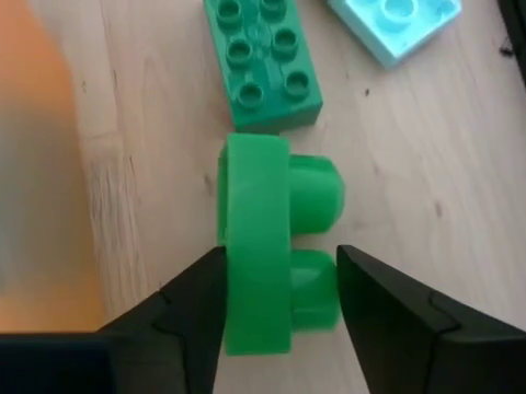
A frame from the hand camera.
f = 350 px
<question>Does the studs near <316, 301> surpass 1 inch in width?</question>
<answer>no</answer>
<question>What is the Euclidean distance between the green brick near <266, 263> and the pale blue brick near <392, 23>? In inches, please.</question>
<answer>about 3.8 inches</answer>
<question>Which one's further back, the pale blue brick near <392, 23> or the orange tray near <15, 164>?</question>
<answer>the pale blue brick</answer>
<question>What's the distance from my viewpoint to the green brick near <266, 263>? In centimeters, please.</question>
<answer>about 9.6 centimeters</answer>
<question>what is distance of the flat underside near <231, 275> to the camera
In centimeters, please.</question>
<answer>about 9.4 centimeters</answer>
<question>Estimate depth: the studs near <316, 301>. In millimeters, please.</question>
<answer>about 98 millimeters</answer>
